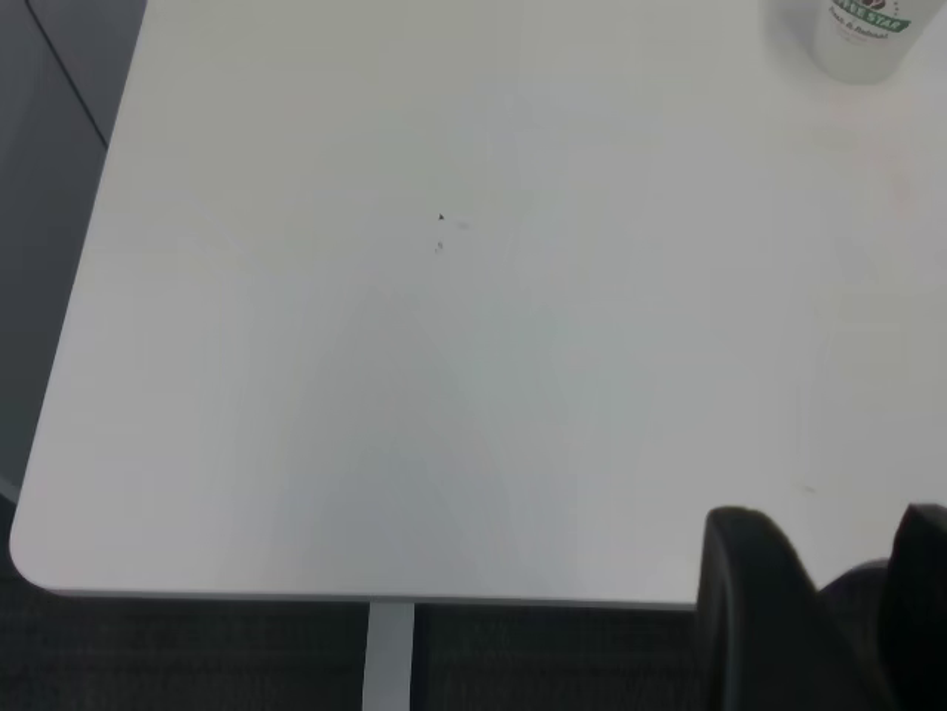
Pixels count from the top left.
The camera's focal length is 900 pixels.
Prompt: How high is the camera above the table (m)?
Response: 0.469

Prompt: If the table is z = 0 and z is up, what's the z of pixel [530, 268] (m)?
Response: 0.000

